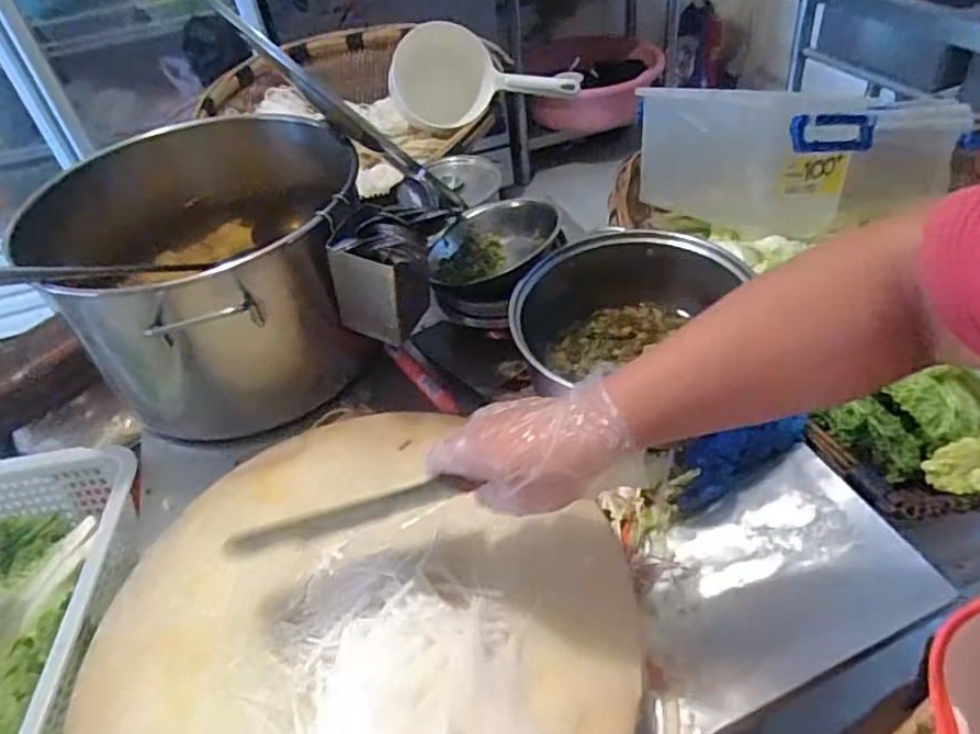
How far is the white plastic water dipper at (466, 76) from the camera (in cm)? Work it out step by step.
Edge pixels: (409, 30), (572, 97)
Actual size ≈ 27.8 cm
Size in the image = sqrt((572 - 409)^2 + (97 - 30)^2) = 176 px
Focal length ≈ 650 px
Distance from the camera = focal length * actual size / size in the image = 650 * 27.8 / 176 = 102.7 cm
